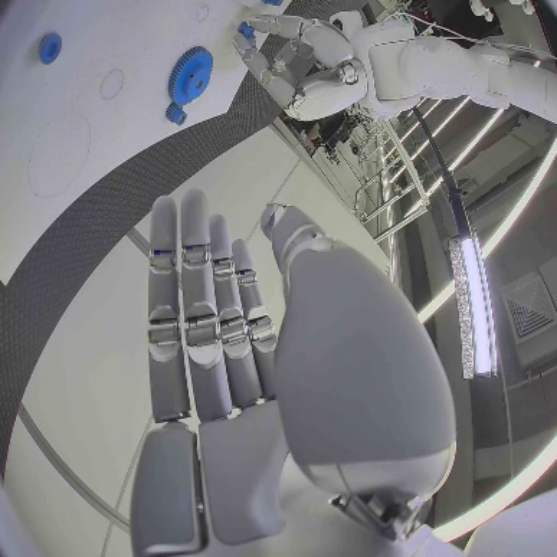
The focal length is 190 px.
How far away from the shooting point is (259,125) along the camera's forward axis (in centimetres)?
58.7

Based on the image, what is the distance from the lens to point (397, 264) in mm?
2090

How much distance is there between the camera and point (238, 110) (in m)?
0.37

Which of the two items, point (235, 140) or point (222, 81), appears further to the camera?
point (235, 140)

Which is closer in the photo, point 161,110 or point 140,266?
point 161,110

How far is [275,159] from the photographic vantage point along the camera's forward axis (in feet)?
3.27

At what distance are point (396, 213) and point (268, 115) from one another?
8.246 ft

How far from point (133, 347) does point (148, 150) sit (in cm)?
87.1

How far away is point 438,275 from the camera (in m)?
1.72

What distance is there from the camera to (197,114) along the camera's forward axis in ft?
0.82

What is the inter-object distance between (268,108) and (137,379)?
109.2cm

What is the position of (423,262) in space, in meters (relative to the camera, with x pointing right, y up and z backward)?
(1.746, 0.162, -1.914)

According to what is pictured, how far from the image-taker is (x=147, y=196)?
0.921ft

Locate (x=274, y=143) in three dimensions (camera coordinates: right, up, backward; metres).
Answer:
(-0.035, 0.611, -0.996)

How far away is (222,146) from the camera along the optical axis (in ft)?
1.46

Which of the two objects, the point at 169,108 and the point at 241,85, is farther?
the point at 241,85

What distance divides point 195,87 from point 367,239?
1.19 m

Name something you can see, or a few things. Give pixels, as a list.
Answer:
- gear (190, 75)
